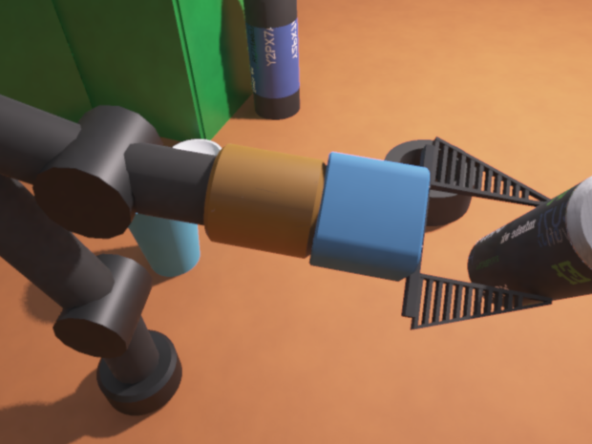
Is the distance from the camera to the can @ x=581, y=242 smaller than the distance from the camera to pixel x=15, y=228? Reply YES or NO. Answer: YES.
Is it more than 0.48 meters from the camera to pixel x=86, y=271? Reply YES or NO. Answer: NO.
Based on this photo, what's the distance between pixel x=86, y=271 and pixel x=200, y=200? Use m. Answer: 0.129 meters.
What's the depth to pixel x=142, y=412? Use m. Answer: 0.433 meters.
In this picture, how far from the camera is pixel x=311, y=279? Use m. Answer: 0.543 meters.
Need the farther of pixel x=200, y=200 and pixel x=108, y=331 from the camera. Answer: Pixel x=108, y=331.
